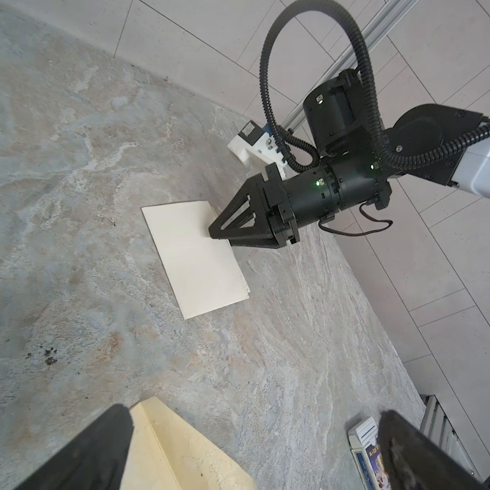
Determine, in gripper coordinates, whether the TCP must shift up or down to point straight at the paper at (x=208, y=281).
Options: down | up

down

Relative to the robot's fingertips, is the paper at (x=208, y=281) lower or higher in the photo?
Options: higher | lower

higher

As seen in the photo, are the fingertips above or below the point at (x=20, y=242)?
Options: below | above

below

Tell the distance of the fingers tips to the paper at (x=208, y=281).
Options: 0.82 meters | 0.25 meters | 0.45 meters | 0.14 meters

0.25 meters

